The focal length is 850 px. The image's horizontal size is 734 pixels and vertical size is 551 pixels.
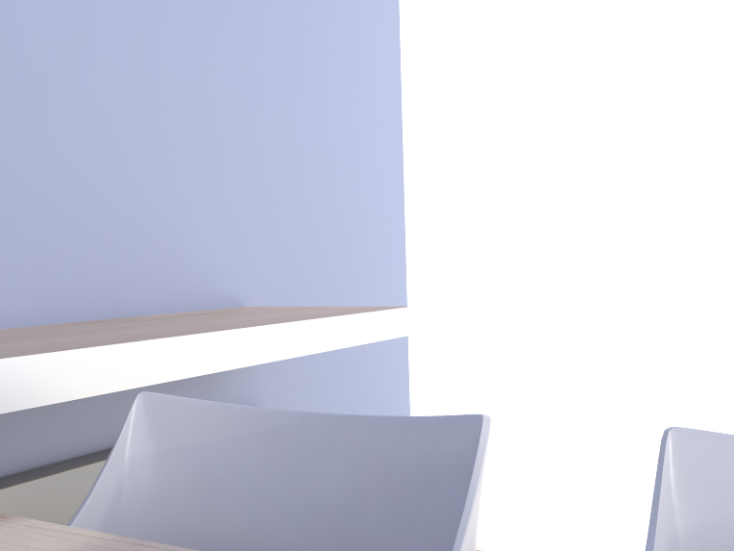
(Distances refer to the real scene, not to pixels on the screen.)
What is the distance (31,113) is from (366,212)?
1245 millimetres

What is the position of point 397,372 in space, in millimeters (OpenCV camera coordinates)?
(99, 318, 2781)

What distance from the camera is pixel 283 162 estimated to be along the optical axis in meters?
2.24

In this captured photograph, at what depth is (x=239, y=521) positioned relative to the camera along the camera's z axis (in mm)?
946

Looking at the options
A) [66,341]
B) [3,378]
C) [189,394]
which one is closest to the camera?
[3,378]

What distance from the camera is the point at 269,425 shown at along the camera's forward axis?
0.96 m

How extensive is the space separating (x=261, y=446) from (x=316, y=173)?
4.92 ft

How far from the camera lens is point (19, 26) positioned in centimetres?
152

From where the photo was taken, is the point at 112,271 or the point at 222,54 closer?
the point at 112,271

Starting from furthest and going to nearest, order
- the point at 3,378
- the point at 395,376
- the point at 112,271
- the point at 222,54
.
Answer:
the point at 395,376, the point at 222,54, the point at 112,271, the point at 3,378

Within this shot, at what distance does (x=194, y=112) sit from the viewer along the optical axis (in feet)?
6.34

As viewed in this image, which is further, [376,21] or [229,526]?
[376,21]

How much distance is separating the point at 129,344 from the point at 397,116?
186 cm

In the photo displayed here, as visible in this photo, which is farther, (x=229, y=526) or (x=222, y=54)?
(x=222, y=54)

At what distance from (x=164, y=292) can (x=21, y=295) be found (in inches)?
14.6

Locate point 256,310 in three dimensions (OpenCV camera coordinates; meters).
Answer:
(-0.25, 0.08, 1.89)

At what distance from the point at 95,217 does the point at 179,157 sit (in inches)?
11.3

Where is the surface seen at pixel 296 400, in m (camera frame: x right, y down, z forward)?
(-0.19, 0.33, 2.27)

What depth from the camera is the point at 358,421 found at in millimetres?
907

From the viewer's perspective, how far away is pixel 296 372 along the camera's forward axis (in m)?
2.27

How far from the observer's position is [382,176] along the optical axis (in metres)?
2.72

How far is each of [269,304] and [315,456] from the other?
1261 mm

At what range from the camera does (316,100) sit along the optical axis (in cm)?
238
